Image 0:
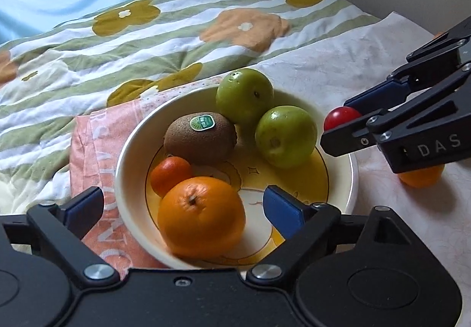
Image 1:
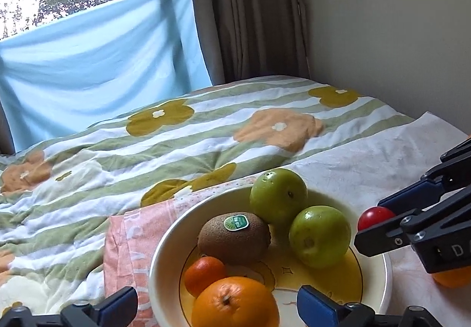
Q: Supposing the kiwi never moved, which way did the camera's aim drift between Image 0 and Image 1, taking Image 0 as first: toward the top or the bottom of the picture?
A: The top.
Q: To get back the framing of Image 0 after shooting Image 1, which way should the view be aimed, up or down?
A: Down.
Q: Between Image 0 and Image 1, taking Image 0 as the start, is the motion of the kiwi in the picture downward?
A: Yes.
